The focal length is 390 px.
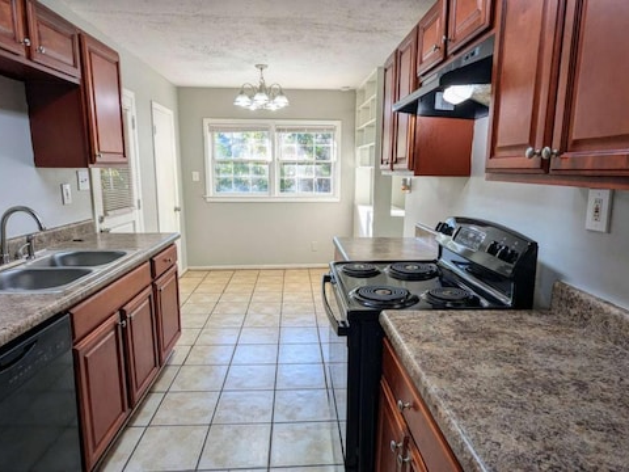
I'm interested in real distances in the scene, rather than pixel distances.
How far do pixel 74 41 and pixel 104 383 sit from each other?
1.76 metres

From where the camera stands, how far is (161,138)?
4317mm

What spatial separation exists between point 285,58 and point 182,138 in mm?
1992

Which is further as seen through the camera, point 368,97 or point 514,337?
point 368,97

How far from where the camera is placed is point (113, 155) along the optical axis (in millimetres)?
2472

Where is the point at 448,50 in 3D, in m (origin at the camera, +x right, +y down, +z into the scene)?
(0.56, -0.77, 1.60)

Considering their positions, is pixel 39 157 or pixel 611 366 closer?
pixel 611 366

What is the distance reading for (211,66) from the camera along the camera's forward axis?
3855mm

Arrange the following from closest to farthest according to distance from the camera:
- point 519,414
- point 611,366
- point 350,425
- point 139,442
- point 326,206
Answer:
point 519,414 → point 611,366 → point 350,425 → point 139,442 → point 326,206

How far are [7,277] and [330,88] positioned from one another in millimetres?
4074

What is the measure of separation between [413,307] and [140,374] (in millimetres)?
1585

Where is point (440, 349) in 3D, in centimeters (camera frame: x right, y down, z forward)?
(34, 30, 102)

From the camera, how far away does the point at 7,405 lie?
3.75 feet

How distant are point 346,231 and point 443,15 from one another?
379 cm

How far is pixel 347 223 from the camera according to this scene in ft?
17.3

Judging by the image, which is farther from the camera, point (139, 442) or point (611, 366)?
point (139, 442)

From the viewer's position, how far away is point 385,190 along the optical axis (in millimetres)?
4069

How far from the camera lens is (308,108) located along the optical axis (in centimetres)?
500

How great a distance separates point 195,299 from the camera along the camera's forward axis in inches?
159

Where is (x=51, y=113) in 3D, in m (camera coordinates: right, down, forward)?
(-1.48, -0.69, 2.18)

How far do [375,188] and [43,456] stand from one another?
11.1ft

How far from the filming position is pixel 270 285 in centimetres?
455

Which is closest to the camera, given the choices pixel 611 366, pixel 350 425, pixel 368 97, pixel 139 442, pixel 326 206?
pixel 611 366
